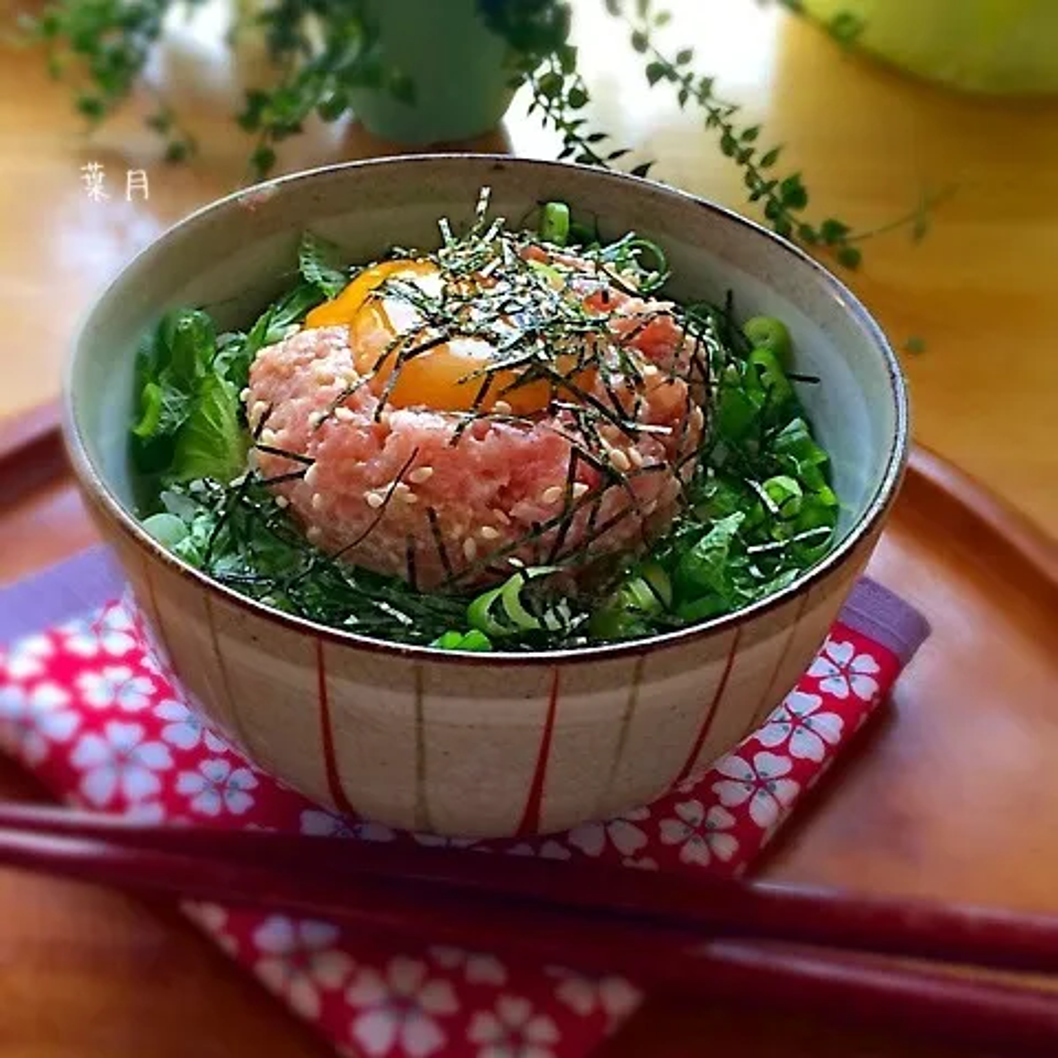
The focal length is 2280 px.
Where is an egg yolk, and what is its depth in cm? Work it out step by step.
Pixel: (430, 364)
Edge pixels: (333, 300), (545, 408)
Span in pixels = √((545 − 333)² + (408 − 300)²) = 238 px
Real span ≈ 4.3 cm
Distance from the camera = focal length × real span / span in pixels = 2280 × 4.3 / 238 = 41.2 cm
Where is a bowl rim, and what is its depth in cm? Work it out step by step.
Pixel: (505, 655)
Edge pixels: (62, 417), (902, 450)
Span in pixels = √((902 − 62)² + (450 − 417)²) = 841 px
Real span ≈ 14.4 cm
Distance from the camera = focal length × real span / span in pixels = 2280 × 14.4 / 841 = 39.0 cm
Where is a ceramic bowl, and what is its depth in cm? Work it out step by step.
Pixel: (444, 697)
Edge pixels: (73, 459), (854, 578)
Span in pixels = √((854 − 73)² + (578 − 459)²) = 790 px
Real span ≈ 13.6 cm
Distance from the camera = focal length × real span / span in pixels = 2280 × 13.6 / 790 = 39.3 cm
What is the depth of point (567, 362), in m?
0.416
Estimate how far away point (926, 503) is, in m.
0.517
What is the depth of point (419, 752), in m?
0.383
